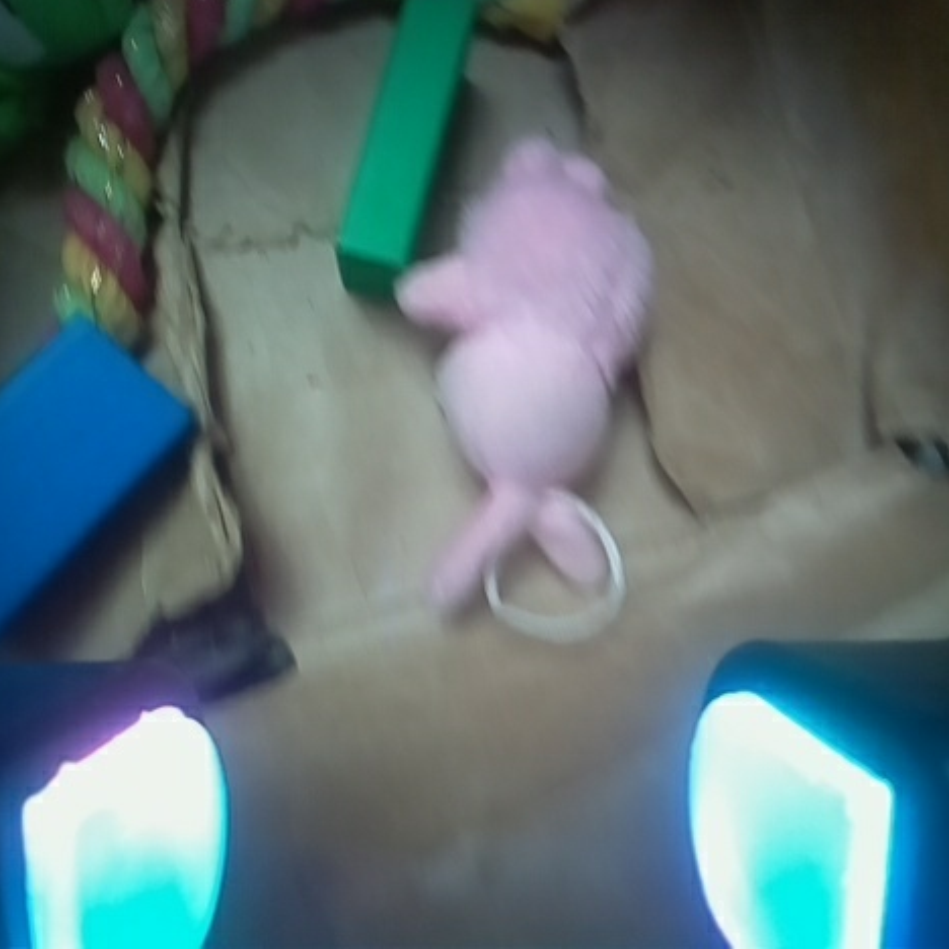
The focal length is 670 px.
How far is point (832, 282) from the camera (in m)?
0.166
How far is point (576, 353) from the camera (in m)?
0.130
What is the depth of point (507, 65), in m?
0.168
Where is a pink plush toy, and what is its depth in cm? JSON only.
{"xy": [542, 290], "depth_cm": 12.8}
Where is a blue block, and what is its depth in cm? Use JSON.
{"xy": [74, 432], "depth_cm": 12.7}
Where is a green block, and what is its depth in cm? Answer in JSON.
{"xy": [434, 27], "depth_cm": 13.6}
